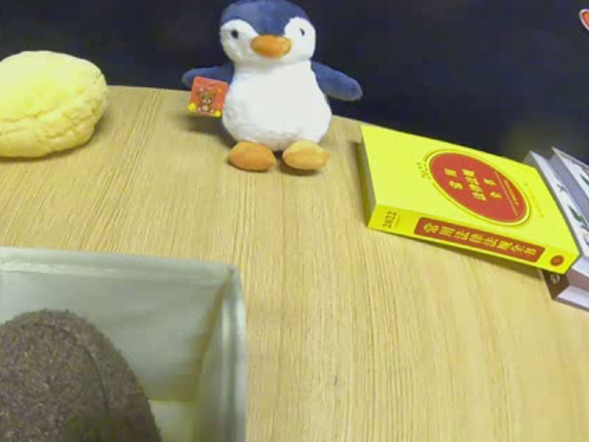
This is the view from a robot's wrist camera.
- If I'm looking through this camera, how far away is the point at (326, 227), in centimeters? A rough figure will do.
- Around 46 cm.
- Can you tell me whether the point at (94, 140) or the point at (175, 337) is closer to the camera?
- The point at (175, 337).
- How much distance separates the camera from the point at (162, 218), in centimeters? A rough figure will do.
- Around 41 cm.
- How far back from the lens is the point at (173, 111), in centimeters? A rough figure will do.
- Around 57 cm.
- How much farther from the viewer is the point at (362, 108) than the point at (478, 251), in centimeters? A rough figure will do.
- Around 23 cm.
